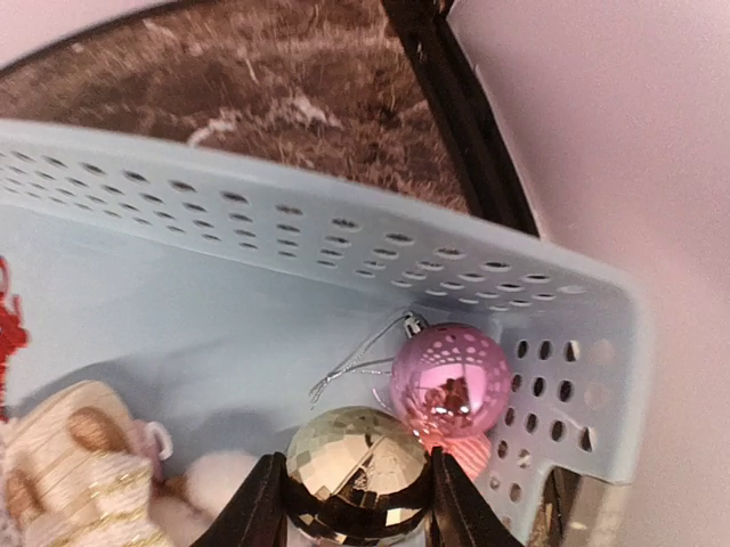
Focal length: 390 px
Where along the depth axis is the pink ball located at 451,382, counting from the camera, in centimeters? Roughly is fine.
About 13 centimeters.
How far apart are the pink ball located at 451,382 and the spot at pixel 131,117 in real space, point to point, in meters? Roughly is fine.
About 0.19 meters.
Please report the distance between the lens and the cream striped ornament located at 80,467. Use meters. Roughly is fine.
About 0.11 meters.
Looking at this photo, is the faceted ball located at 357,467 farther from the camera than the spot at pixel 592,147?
Nope.
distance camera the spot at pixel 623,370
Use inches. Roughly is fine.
About 4 inches.
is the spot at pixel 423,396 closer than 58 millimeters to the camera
Nope.
